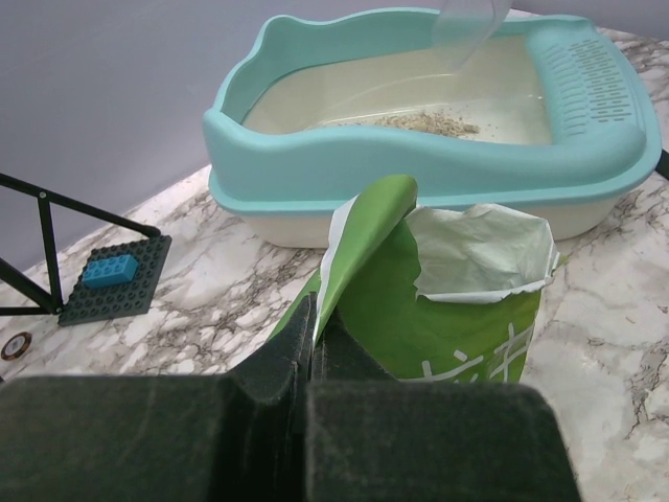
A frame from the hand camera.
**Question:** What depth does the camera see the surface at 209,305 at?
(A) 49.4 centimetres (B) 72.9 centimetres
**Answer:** (A) 49.4 centimetres

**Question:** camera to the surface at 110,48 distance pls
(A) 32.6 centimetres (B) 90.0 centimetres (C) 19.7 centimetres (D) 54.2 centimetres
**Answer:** (D) 54.2 centimetres

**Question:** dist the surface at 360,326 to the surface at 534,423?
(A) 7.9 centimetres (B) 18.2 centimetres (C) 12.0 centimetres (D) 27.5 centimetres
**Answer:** (C) 12.0 centimetres

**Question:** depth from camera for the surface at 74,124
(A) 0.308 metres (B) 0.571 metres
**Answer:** (B) 0.571 metres

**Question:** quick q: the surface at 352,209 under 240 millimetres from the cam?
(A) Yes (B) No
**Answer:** (A) Yes

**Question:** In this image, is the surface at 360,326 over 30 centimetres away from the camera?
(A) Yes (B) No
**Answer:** (B) No

